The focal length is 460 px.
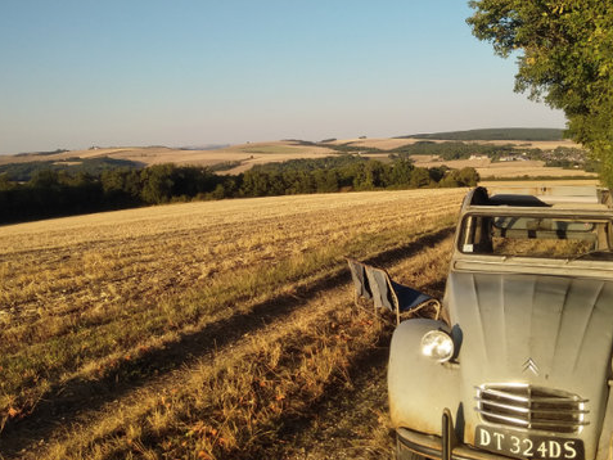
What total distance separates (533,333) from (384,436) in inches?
71.8

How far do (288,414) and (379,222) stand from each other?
15.4 metres

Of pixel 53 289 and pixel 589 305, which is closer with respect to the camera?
pixel 589 305

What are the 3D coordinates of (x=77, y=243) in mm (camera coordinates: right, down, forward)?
(-10691, 568, 22788)

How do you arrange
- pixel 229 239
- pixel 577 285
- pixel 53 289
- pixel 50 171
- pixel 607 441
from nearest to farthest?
pixel 607 441
pixel 577 285
pixel 53 289
pixel 229 239
pixel 50 171

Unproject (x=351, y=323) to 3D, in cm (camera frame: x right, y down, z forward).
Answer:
(73, 147, 746)

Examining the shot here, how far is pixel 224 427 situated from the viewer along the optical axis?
15.0 ft

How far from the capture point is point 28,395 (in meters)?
5.79

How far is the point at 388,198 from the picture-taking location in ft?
122

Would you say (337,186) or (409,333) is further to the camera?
(337,186)

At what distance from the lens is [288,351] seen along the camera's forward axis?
6563mm

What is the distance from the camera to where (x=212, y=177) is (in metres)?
57.9

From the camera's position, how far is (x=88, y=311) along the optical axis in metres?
9.25

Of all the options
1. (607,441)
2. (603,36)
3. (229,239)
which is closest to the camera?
(607,441)

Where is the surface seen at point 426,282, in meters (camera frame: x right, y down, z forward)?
(2.58, 1.11, 9.87)

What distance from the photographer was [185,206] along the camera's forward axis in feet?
155

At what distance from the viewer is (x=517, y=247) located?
19.0 feet

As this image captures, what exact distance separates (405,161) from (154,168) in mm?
31059

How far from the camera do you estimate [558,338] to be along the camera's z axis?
10.4ft

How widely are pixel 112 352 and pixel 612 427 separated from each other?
20.4 feet

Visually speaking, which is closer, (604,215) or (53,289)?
(604,215)

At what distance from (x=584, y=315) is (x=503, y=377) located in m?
0.82

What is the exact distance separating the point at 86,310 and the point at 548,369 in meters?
8.66
